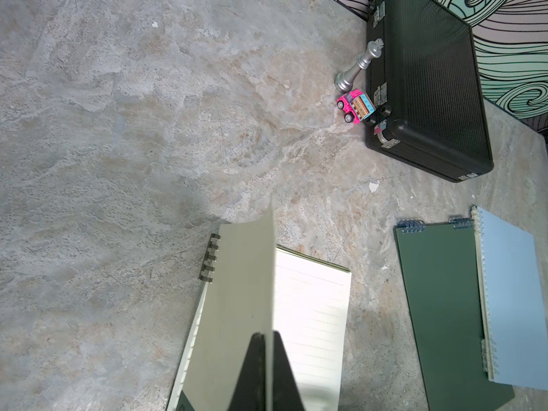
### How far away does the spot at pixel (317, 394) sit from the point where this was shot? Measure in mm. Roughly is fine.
254 mm

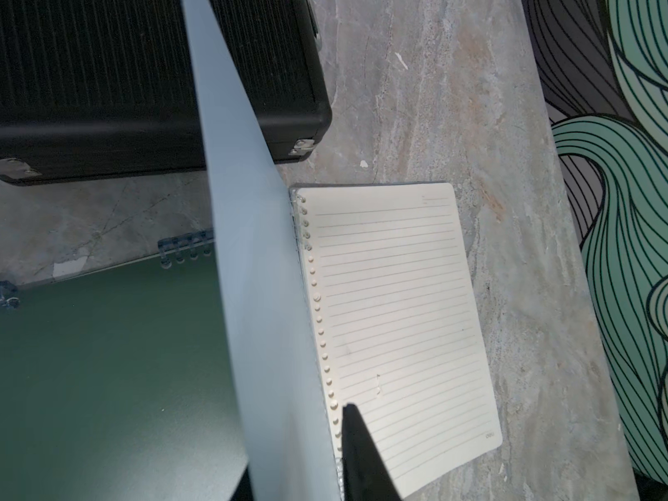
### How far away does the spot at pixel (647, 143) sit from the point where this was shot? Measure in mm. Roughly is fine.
397 mm

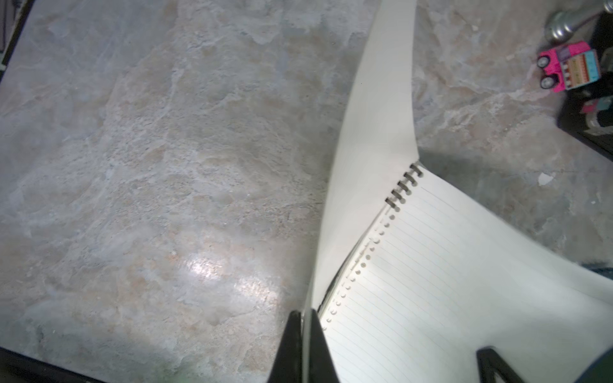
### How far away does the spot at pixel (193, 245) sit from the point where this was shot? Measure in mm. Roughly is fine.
222 mm

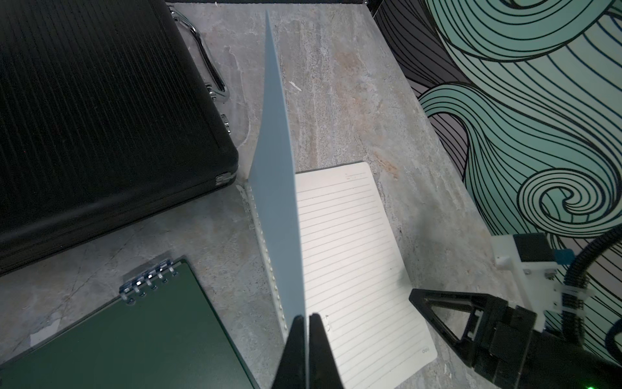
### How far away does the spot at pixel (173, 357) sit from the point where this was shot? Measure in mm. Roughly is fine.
195 mm

